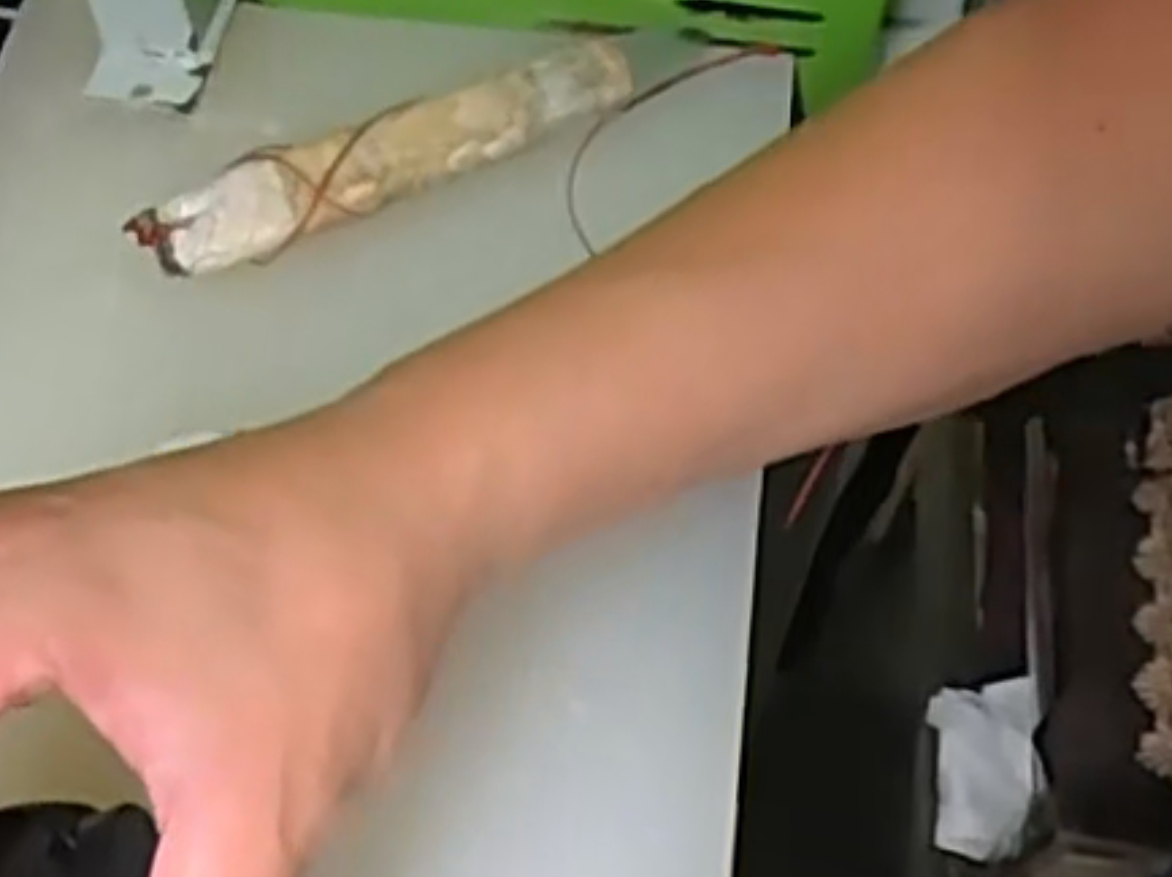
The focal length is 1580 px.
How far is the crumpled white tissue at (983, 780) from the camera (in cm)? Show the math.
Edge pixels: (982, 686), (992, 862)
Actual size ≈ 8.9 cm
Size in pixels = √((992 − 982)² + (862 − 686)²) = 176 px
Depth = focal length × actual size ÷ size in pixels = 1580 × 8.9 ÷ 176 = 79.9 cm
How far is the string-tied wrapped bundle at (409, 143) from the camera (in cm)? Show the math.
Edge pixels: (152, 251), (622, 48)
Actual size ≈ 14.4 cm
Size in pixels = √((622 − 152)² + (251 − 48)²) = 512 px
Depth = focal length × actual size ÷ size in pixels = 1580 × 14.4 ÷ 512 = 44.4 cm
